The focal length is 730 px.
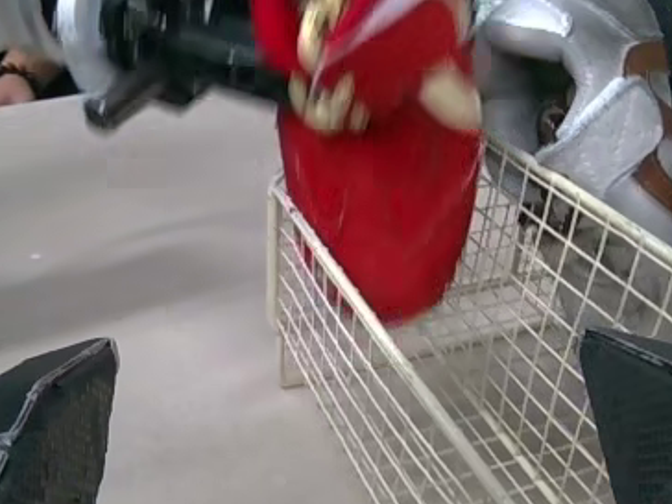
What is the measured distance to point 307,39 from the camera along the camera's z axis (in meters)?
0.21

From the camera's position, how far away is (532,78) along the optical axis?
238 millimetres

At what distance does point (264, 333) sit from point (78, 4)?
7.05 inches

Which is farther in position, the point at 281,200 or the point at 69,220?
the point at 69,220

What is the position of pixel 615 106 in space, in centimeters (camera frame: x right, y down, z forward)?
(8.2, -4.3, 21.9)

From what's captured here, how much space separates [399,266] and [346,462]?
0.10 metres

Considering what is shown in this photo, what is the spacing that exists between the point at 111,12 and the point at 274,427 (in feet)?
0.59

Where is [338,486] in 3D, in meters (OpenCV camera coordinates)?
(0.001, 0.095, 0.288)

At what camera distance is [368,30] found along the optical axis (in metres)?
0.20

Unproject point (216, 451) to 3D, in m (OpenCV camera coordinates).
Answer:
(-0.051, 0.084, 0.299)

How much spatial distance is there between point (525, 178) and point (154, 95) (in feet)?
0.45

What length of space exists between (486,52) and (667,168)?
0.07 m

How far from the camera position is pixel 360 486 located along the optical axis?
0.948 feet

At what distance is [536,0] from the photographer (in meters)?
0.23

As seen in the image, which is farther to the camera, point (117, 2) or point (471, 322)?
point (471, 322)

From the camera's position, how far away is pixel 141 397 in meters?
0.32

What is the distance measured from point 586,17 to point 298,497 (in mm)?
199

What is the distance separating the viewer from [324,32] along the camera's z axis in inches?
8.25

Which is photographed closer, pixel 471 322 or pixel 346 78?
pixel 346 78

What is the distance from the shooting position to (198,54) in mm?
252

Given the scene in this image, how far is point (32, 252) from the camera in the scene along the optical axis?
0.42 metres
